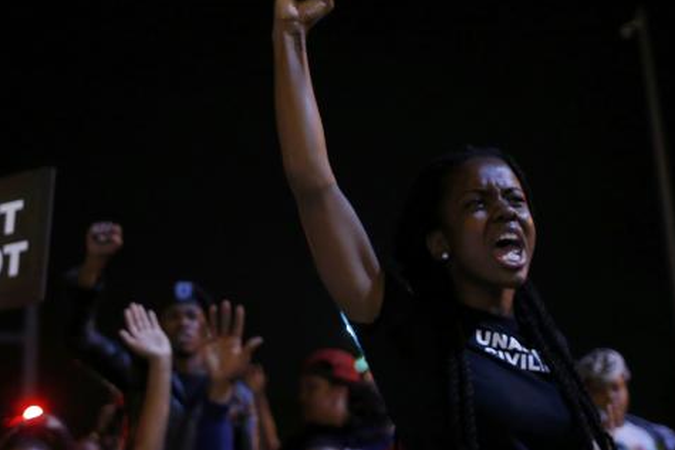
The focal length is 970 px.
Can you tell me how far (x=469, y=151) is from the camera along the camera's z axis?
87.2 inches

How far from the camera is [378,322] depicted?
6.43 feet

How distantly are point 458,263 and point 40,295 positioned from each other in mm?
3024

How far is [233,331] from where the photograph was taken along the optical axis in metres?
4.02

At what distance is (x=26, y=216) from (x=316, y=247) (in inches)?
131

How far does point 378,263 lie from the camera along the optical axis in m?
2.05

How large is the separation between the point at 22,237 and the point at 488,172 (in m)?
3.34

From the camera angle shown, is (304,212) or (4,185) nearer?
(304,212)

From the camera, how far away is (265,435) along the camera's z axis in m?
7.40

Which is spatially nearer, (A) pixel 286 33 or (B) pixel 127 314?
(A) pixel 286 33

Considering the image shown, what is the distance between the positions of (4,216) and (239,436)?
1.68 meters

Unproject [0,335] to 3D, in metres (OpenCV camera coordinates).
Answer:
(-6.43, 2.11, 18.06)

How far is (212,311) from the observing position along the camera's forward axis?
4059 mm

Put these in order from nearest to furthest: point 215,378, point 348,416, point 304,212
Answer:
point 304,212, point 215,378, point 348,416

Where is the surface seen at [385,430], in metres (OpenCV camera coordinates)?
(0.25, 1.08, 5.02)

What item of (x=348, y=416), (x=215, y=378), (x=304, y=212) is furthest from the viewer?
(x=348, y=416)

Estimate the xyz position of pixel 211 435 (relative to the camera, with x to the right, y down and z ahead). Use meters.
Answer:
(-0.53, 0.88, 3.98)

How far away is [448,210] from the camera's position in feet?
7.11

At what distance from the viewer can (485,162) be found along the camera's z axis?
2.17 meters

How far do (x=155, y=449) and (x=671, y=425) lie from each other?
19183mm

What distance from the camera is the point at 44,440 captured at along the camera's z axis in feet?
13.0

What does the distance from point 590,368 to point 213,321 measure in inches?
79.3
